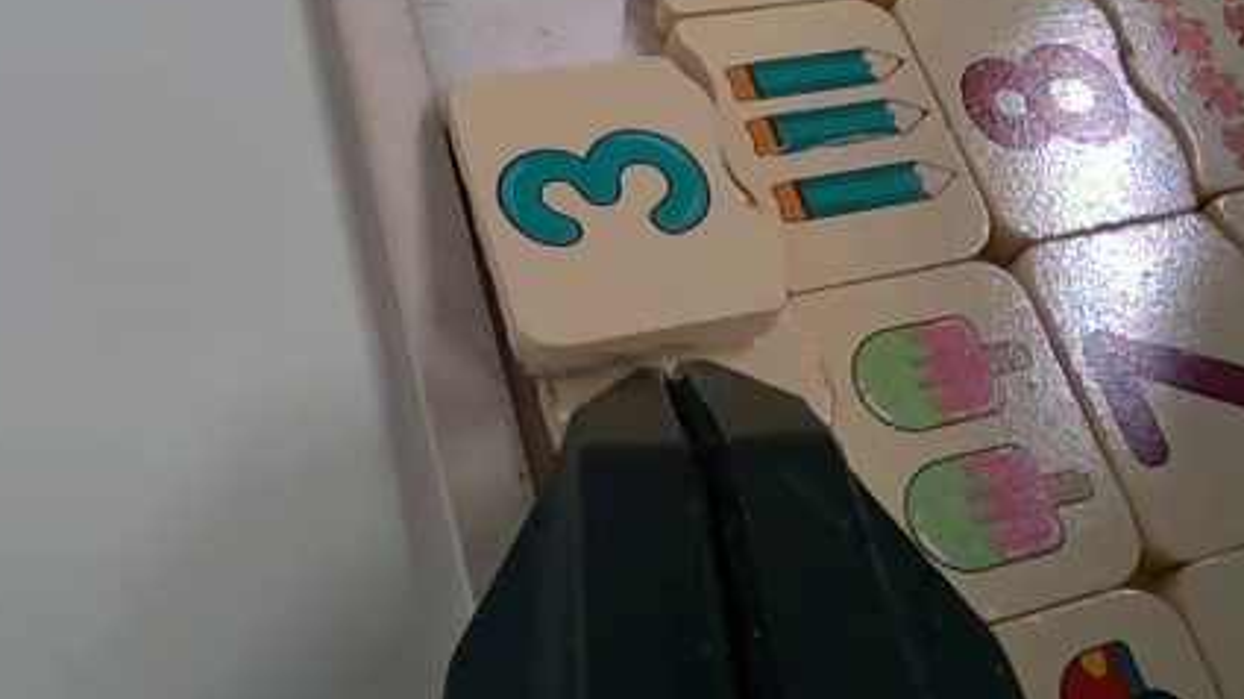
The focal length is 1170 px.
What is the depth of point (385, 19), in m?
0.13
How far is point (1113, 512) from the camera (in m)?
0.11
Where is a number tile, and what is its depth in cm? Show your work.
Location: (620, 239)
Opposite edges: (477, 231), (737, 188)
Size in pixels = sqrt((737 - 477)^2 + (231 - 188)^2) = 264 px
Actual size ≈ 2.8 cm
Distance = focal length * actual size / size in pixels = 1170 * 2.8 / 264 = 12.4 cm
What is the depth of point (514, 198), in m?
0.12
